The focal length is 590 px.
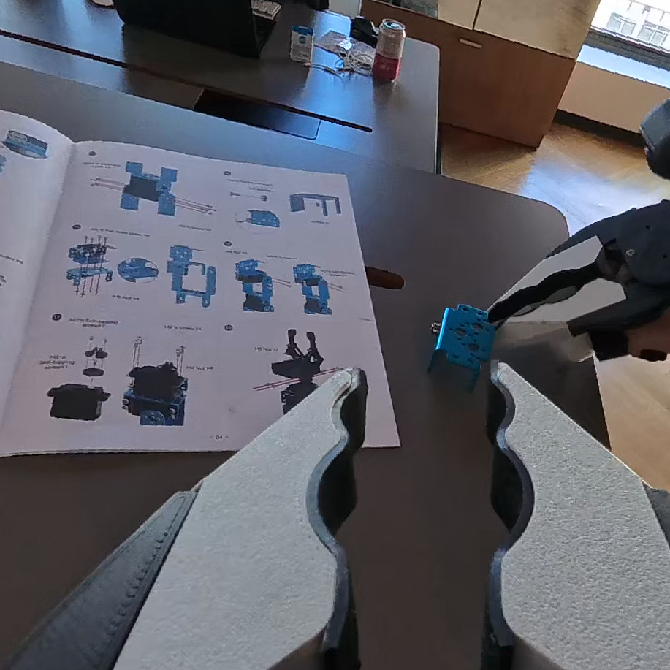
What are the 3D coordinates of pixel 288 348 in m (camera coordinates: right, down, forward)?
(-0.027, 0.012, 0.396)

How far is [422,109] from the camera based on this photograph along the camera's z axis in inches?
61.89

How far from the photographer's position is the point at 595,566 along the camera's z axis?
72 mm

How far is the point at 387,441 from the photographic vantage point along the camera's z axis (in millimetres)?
352

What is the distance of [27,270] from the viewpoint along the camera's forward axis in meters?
0.407

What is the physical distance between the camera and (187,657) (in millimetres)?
68

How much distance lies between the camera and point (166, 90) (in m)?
1.412

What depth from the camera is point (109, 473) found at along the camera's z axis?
31.9cm

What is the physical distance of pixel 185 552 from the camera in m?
0.084

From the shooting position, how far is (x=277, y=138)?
1.892 feet
